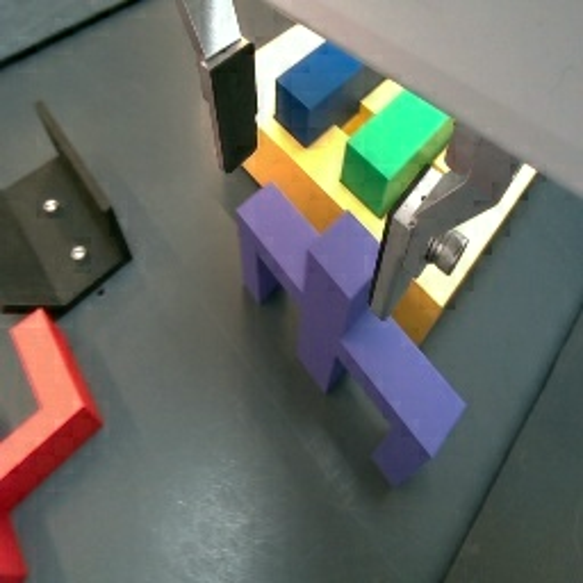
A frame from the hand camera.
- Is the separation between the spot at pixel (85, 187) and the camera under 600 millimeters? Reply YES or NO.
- YES.
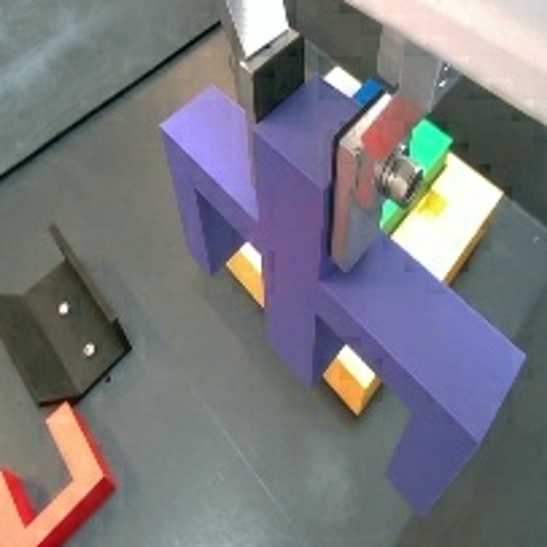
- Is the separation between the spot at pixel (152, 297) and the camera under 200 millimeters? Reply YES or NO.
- NO.
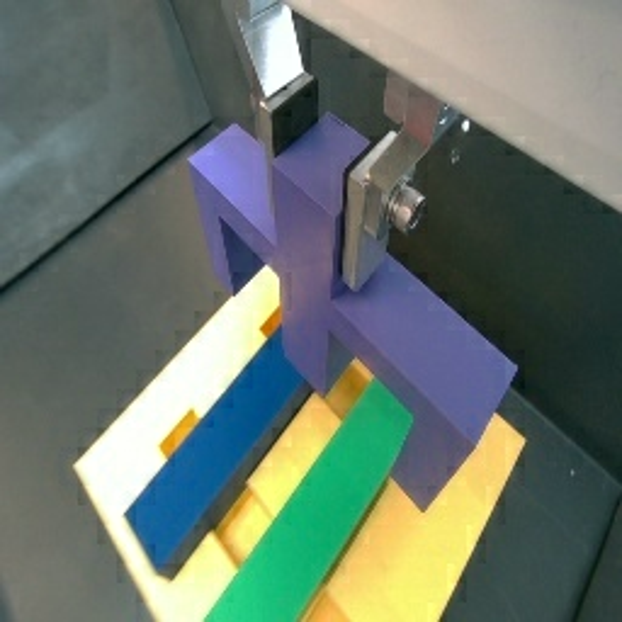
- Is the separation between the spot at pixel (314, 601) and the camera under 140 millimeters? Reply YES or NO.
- NO.
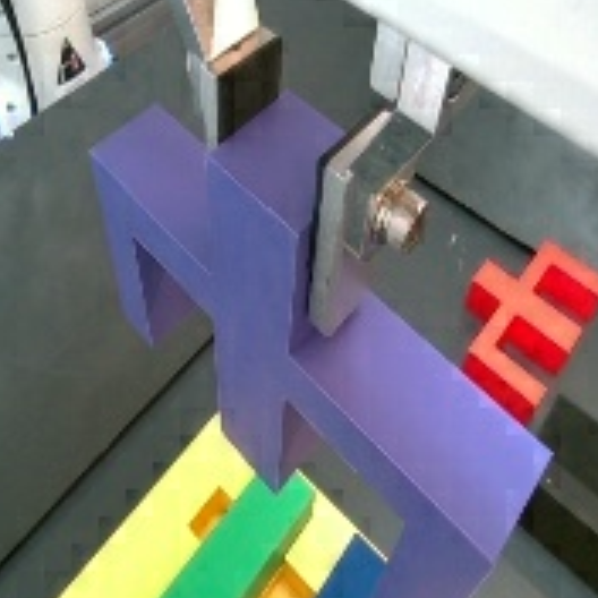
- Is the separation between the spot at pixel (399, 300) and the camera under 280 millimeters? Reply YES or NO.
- NO.
